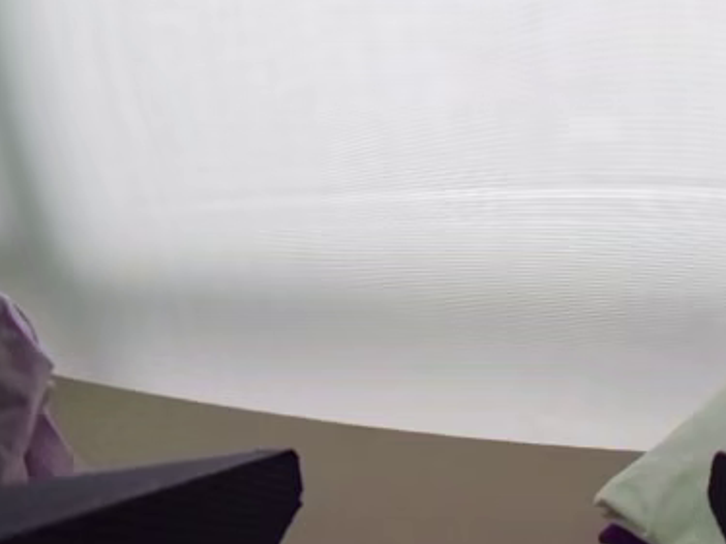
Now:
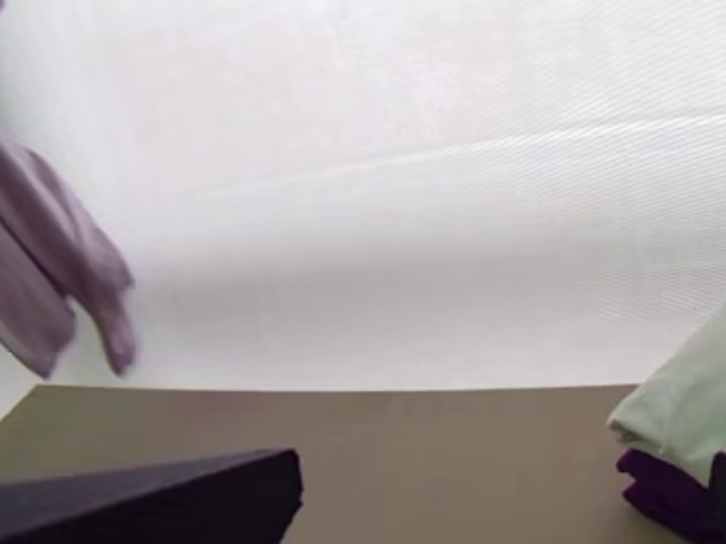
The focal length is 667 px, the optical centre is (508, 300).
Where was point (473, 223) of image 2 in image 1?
[479, 273]
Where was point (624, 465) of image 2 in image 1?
[606, 538]
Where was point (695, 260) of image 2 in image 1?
[694, 332]
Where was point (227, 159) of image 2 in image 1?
[237, 178]
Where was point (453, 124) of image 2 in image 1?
[470, 175]
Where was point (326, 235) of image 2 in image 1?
[330, 266]
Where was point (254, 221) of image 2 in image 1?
[259, 243]
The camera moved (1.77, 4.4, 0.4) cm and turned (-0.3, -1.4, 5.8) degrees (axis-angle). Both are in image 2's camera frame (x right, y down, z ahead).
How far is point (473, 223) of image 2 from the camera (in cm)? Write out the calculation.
In image 1: (479, 273)
Lens distortion: small
Corrected for the turn = (479, 273) rotated by (0.3, 1.4, -5.8) degrees = (493, 272)
Disparity in y = 272 − 223 = 49 px
Pixels from centre = 272 − 300 = -28 px
Depth = (focal length × move down − pixels from centre × move ahead) / disparity = (667 × 4.4 − (-28) × 0.4) / 49 = (2934.8 − (-11.2)) / 49 = 2946 / 49 = 60.1 cm
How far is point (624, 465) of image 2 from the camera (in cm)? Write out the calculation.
In image 1: (606, 538)
Lens distortion: too large to triangulate
Depth ≈ 44.1 cm
